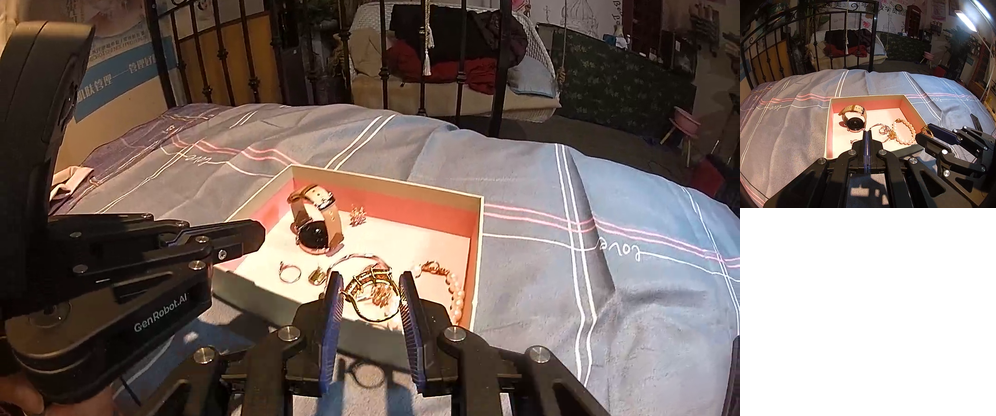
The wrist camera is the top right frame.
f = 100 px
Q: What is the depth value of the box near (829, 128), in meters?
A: I'd say 0.170 meters.
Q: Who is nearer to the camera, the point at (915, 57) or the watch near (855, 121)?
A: The watch near (855, 121) is closer.
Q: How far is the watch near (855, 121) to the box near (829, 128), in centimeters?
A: It's about 6.9 centimeters.
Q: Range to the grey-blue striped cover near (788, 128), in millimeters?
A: The camera is 188 millimeters from the grey-blue striped cover near (788, 128).
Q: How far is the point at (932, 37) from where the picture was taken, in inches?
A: Looks like 80.5 inches.
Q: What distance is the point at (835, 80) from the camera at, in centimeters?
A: It's about 34.5 centimeters away.
